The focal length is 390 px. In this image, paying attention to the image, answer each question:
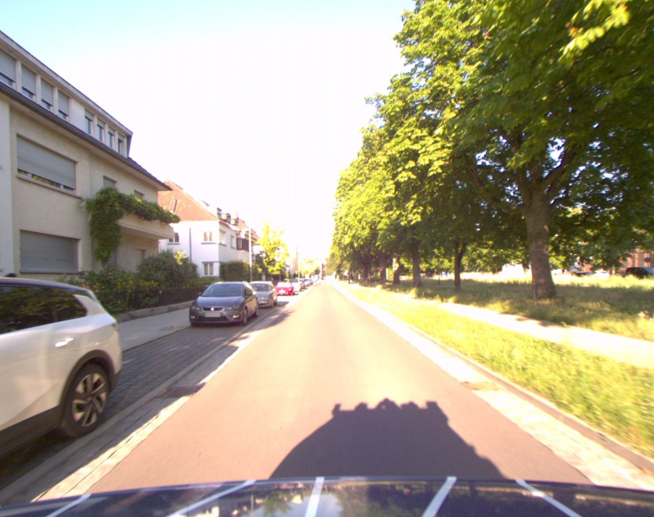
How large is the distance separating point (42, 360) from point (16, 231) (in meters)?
11.7

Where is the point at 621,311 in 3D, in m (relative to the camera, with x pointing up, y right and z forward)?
(-1.29, 7.14, 9.51)

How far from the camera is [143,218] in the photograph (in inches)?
736

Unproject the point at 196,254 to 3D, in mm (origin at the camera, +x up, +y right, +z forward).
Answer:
(348, -12252, 36514)

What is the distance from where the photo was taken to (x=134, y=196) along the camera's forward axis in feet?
58.8

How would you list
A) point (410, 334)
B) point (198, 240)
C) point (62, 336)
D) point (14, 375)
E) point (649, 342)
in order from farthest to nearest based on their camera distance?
1. point (198, 240)
2. point (410, 334)
3. point (649, 342)
4. point (62, 336)
5. point (14, 375)

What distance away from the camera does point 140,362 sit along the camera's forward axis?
7.70 meters

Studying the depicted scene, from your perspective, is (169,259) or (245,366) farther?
(169,259)

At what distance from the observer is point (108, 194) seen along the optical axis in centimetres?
1606

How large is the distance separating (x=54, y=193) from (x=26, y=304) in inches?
520

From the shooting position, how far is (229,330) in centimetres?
1239

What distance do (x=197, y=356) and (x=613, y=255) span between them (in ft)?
167

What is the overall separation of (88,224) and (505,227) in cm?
1832

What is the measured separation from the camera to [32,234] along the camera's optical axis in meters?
13.0

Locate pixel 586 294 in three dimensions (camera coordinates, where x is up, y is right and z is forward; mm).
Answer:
(-1304, 9084, 13728)

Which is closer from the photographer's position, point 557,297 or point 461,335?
point 461,335

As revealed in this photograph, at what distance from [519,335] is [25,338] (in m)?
8.35

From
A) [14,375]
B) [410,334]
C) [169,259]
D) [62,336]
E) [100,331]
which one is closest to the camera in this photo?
[14,375]

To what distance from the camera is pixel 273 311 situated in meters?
18.8

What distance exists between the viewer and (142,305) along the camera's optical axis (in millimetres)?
14742

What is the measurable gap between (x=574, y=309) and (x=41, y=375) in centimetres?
1136

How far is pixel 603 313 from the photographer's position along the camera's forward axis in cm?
969

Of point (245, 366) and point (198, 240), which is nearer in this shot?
point (245, 366)
